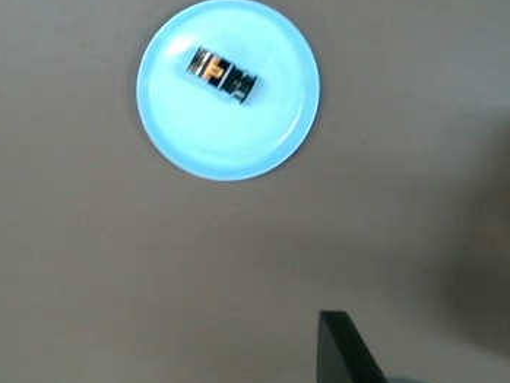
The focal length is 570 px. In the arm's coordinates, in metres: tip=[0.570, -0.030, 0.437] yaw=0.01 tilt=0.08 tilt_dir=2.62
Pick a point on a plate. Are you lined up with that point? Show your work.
Plate: at (227, 145)
Where the gripper would land: (206, 167)
Error right in the picture ≈ 0.022 m
Error up in the picture ≈ 0.023 m
Picture right, in the arm's axes = (cos(yaw), sin(yaw)) = (cos(0.01), sin(0.01)) = (1.000, 0.010)
Picture up, in the arm's axes = (-sin(yaw), cos(yaw)) = (-0.010, 1.000)
Move = error right × picture right + error up × picture up = 0.022 × (1.000, 0.010) + 0.023 × (-0.010, 1.000) = (0.022, 0.023) m
Target = tip + move = (0.570, -0.030) + (0.022, 0.023) = (0.592, -0.007) m
Length of the move = √(0.022² + 0.023²) = 0.032 m
Lined up (within 0.02 m)? 0.032 ≥ 0.02, so no
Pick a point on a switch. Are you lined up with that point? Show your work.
Switch: at (224, 73)
Where the gripper would land: (206, 167)
Error right in the picture ≈ 0.020 m
Error up in the picture ≈ 0.096 m
Picture right, in the arm's axes = (cos(yaw), sin(yaw)) = (cos(0.01), sin(0.01)) = (1.000, 0.010)
Picture up, in the arm's axes = (-sin(yaw), cos(yaw)) = (-0.010, 1.000)
Move = error right × picture right + error up × picture up = 0.020 × (1.000, 0.010) + 0.096 × (-0.010, 1.000) = (0.019, 0.096) m
Target = tip + move = (0.570, -0.030) + (0.019, 0.096) = (0.589, 0.066) m
Length of the move = √(0.019² + 0.096²) = 0.098 m
Lined up (within 0.02 m)? 0.098 ≥ 0.02, so no
